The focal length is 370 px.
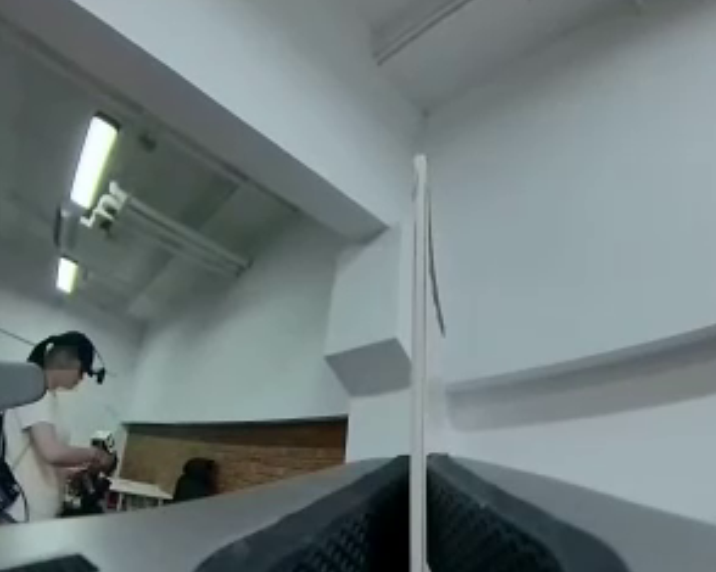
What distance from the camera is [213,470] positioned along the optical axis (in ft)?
8.60

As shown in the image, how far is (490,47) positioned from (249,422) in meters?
2.65

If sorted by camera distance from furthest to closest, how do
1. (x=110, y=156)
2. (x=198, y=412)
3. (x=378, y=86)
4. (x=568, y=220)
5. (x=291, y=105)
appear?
1. (x=198, y=412)
2. (x=110, y=156)
3. (x=378, y=86)
4. (x=291, y=105)
5. (x=568, y=220)

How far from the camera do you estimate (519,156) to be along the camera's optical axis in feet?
4.58

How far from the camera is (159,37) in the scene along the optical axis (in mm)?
986

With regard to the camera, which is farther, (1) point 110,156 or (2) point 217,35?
(1) point 110,156

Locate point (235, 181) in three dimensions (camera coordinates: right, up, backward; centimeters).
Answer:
(-99.2, 82.2, -285.6)

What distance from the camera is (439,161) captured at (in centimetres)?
180.5

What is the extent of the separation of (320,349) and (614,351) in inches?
57.15

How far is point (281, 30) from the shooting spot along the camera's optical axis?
1.41 m

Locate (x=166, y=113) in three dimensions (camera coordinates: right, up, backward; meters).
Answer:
(-0.670, 0.580, -1.151)

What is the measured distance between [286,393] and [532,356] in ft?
4.73

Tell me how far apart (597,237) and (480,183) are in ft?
2.06

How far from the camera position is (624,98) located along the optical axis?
3.595 feet

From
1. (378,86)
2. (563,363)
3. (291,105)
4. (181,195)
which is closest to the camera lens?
(563,363)

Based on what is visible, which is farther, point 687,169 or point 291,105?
point 291,105

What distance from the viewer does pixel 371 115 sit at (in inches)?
67.85

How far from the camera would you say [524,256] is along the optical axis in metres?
1.20

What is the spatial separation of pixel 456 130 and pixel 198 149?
1854 mm

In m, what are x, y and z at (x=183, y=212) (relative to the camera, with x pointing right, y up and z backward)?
(-1.746, 0.711, -3.546)

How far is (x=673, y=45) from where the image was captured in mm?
986

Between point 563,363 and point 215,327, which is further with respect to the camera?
point 215,327

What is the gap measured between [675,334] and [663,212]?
1.281 feet
